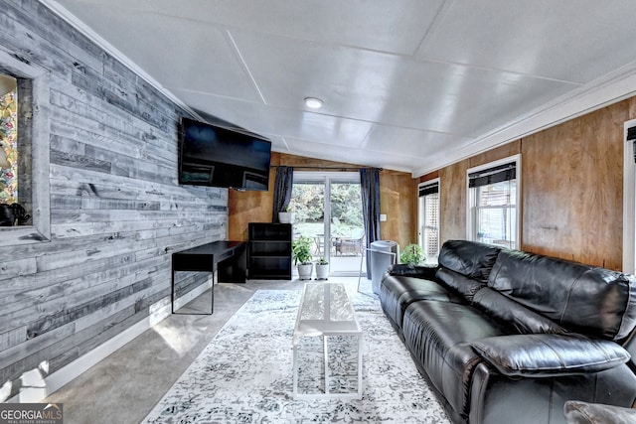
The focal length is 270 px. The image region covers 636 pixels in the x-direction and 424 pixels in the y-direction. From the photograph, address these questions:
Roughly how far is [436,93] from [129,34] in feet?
8.03

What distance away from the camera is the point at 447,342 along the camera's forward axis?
1.76m

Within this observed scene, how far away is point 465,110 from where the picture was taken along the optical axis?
2.49 metres

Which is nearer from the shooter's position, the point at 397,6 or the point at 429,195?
the point at 397,6

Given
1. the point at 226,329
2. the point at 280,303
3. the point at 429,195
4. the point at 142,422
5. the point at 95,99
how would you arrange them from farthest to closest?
the point at 429,195
the point at 280,303
the point at 226,329
the point at 95,99
the point at 142,422

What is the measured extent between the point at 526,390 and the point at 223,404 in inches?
69.0

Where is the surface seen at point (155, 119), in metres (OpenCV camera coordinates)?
(-1.83, -1.04, 3.08)

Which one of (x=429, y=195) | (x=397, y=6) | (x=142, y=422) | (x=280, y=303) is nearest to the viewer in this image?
(x=397, y=6)

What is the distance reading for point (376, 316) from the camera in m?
3.33

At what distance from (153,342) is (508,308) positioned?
124 inches

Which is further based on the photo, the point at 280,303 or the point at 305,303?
the point at 280,303

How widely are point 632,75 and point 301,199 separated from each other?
4.50 metres

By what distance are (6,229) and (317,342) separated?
7.92 feet

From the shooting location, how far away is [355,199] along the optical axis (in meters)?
5.52

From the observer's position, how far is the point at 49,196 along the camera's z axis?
1877 mm

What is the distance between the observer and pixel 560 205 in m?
2.23

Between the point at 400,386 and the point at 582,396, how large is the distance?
1.01 metres

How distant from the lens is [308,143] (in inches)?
176

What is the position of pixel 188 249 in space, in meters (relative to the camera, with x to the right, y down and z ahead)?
(-1.76, 0.51, 3.71)

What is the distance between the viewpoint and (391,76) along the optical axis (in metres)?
2.07

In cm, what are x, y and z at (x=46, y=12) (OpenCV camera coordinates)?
(-182, -134, 183)

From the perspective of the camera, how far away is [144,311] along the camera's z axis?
2.88 m

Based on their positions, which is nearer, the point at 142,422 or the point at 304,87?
the point at 142,422
